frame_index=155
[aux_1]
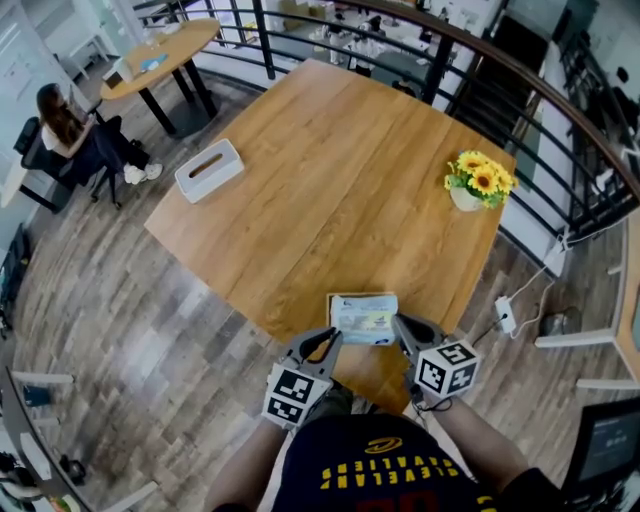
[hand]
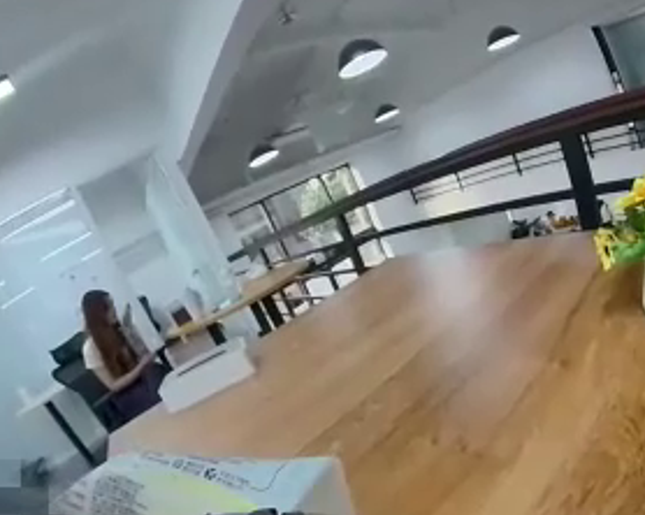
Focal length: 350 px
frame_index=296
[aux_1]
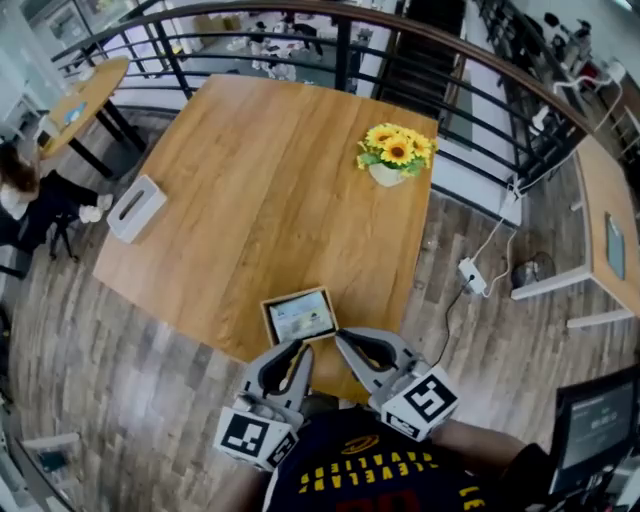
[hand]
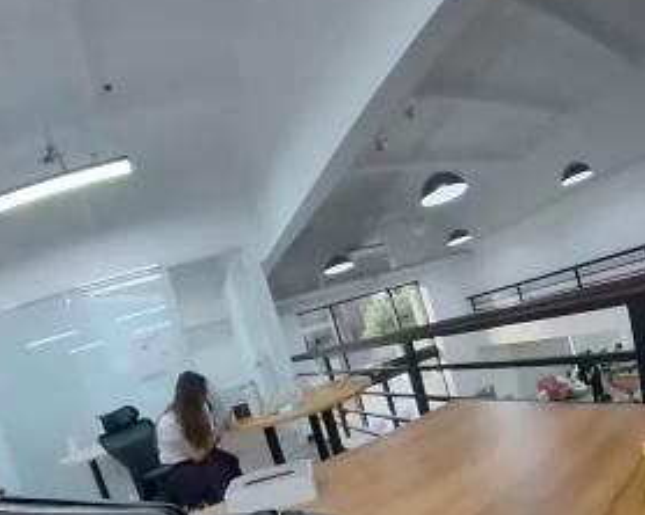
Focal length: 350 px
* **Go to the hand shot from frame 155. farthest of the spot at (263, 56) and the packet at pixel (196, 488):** the spot at (263, 56)
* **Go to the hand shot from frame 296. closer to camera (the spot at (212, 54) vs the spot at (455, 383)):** the spot at (212, 54)
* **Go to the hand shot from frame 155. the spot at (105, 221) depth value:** 3.1 m
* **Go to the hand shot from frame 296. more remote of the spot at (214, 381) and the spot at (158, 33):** the spot at (214, 381)
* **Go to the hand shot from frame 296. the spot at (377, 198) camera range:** 5.7 m
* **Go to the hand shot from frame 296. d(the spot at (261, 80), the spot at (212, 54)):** 0.5 m
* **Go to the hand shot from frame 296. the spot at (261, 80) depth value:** 2.9 m
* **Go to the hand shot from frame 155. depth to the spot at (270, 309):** 2.1 m
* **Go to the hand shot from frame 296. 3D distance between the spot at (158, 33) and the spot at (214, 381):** 3.2 m
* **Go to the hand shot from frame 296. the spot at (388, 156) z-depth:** 5.1 m
